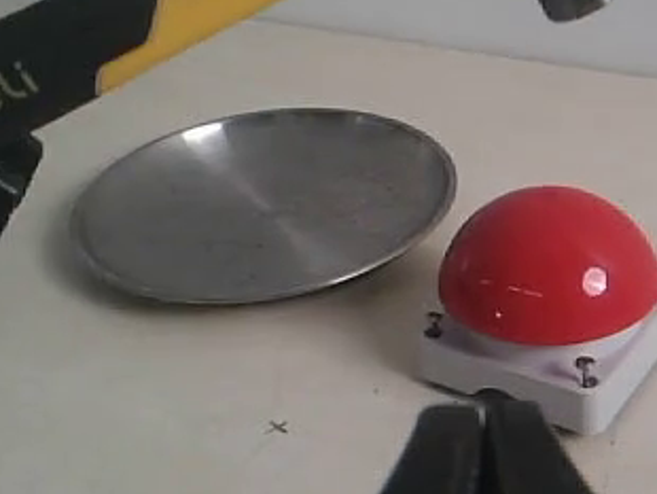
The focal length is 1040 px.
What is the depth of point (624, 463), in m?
0.398
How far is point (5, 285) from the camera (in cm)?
52.9
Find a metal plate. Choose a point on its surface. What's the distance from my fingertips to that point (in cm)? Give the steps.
Where the fingertips would meet: at (484, 486), depth ≈ 12.0 cm
Metal plate: at (263, 202), depth ≈ 58.5 cm
Forward = object depth - fingertip depth = 58.5 - 12.0 = 46.5 cm
Right of the fingertips ≈ -11.8 cm
Down from the fingertips ≈ -2.8 cm
Straight-line distance = √(forward² + right² + down²) = √(46.5² + (-11.8)² + (-2.8)²) = 48.1 cm
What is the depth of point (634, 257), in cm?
41.3
